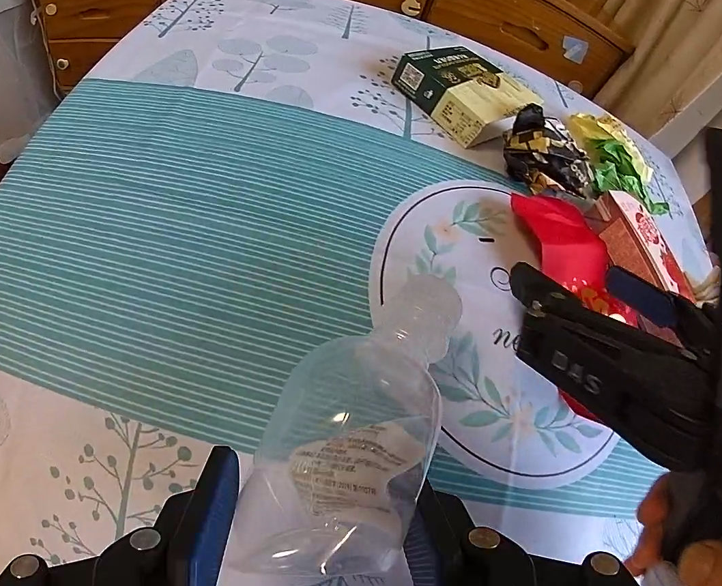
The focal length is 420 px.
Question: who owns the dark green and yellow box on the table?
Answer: Can't tell who owns it from the photo.

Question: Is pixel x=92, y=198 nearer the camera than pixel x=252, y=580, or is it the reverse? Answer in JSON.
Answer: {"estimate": "pixel x=252, y=580"}

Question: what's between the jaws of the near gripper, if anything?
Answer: A clear plastic bottle

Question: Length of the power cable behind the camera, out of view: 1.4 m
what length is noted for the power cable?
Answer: 1.4 m

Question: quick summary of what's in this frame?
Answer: A wrist-camera view of a table with a patterned teal and white cloth, a clear plastic bottle at the near gripper, a second black gripper on the right, and some boxes and crumpled wrappers toward the back.

